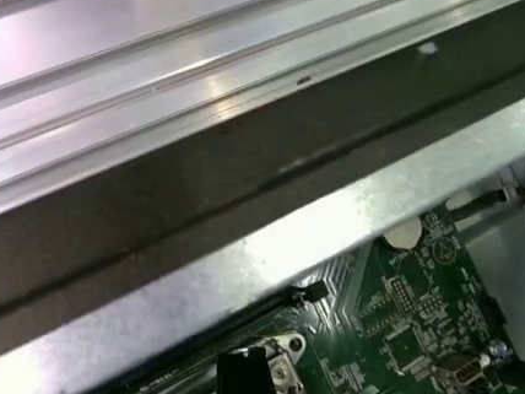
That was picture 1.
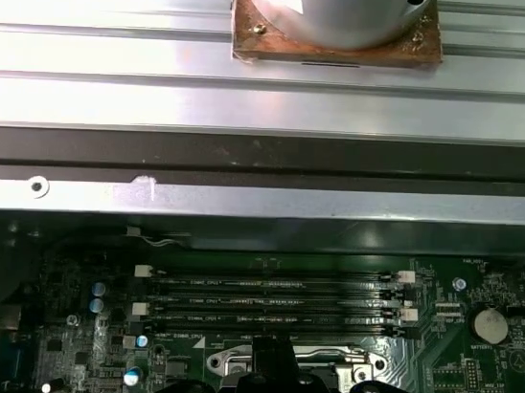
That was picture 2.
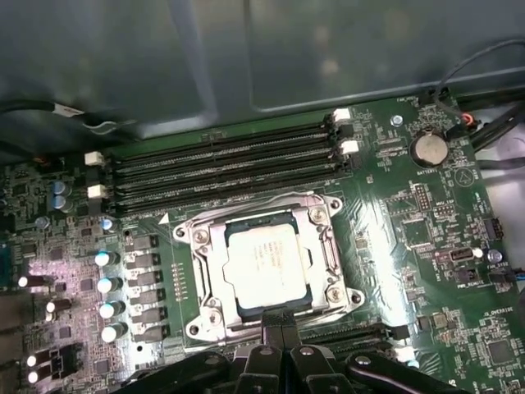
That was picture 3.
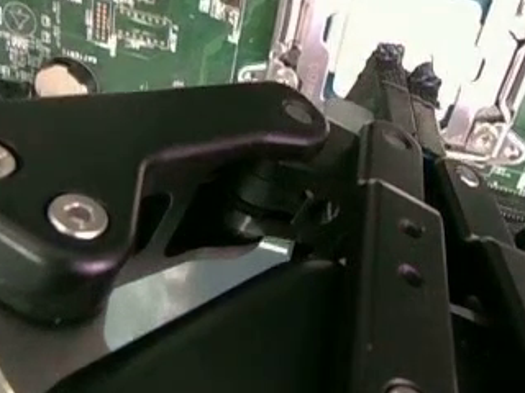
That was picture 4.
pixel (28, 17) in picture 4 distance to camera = 23.4 cm
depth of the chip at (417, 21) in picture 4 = 19.1 cm
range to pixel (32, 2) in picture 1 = 20.9 cm
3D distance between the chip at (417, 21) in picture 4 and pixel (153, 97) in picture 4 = 11.8 cm
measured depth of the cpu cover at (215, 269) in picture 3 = 18.4 cm
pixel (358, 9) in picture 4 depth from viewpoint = 19.4 cm
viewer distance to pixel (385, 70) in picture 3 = 18.3 cm
